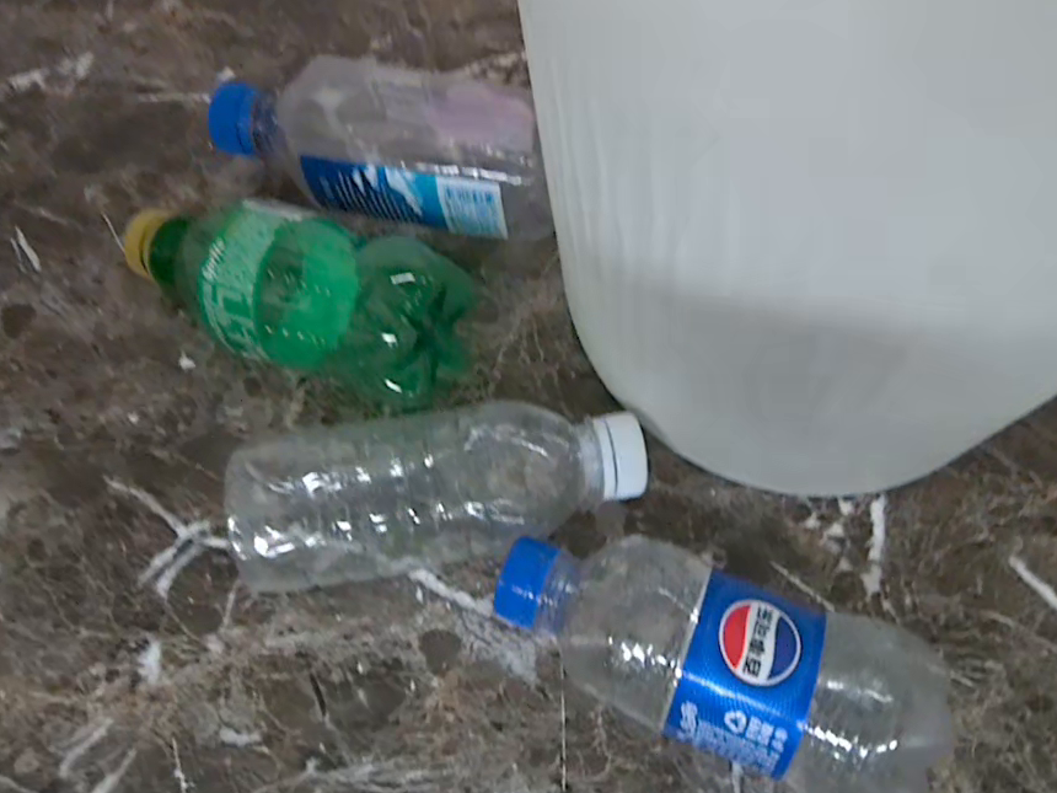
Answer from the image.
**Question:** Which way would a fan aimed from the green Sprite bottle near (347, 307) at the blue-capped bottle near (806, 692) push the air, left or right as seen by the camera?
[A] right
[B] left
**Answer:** [A]

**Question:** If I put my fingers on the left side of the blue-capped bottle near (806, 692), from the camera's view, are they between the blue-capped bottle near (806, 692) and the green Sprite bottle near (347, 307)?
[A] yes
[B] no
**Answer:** [A]

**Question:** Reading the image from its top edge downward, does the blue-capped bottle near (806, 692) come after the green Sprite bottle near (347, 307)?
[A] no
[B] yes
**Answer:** [B]

